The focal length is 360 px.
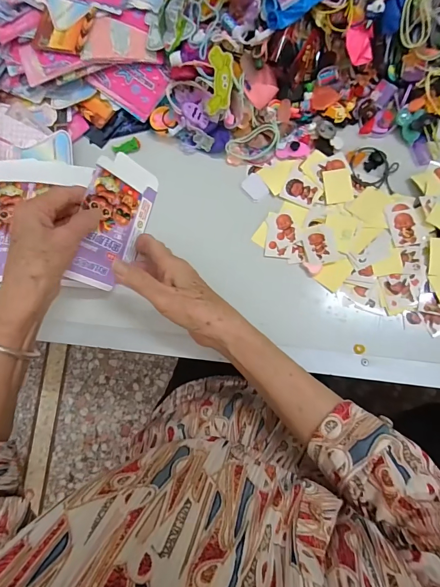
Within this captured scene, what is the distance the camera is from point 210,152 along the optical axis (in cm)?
43.4

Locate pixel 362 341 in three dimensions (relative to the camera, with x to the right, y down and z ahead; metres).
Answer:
(0.153, 0.052, 0.382)

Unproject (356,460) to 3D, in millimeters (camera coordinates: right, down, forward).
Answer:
(107, 130, 279)

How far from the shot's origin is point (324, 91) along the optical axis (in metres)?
0.429

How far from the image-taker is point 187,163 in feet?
1.449

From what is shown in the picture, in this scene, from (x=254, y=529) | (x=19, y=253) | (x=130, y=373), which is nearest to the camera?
(x=254, y=529)

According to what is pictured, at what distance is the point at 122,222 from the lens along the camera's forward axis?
39.9cm

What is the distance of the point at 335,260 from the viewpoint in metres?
0.392

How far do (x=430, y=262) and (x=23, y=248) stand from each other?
39.2 cm

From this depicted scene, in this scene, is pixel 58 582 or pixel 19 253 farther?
pixel 19 253

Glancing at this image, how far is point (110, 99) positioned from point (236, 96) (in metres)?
0.158

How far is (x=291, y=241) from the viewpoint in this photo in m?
0.405

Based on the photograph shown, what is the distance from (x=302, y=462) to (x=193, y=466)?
15.3cm

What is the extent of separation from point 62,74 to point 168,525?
47.4cm

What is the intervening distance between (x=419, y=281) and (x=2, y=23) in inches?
22.44

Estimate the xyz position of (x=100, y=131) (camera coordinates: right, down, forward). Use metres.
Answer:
(-0.152, -0.206, 0.454)

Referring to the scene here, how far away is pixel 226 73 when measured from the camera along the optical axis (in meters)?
0.395

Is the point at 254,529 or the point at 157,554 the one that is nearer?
the point at 157,554

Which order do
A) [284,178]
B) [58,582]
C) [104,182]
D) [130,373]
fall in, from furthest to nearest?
[130,373]
[284,178]
[104,182]
[58,582]

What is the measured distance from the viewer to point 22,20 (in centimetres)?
42.7

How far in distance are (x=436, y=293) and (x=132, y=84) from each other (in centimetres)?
42.3

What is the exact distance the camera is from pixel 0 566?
6.48 inches

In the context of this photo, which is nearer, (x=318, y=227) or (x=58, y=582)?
(x=58, y=582)
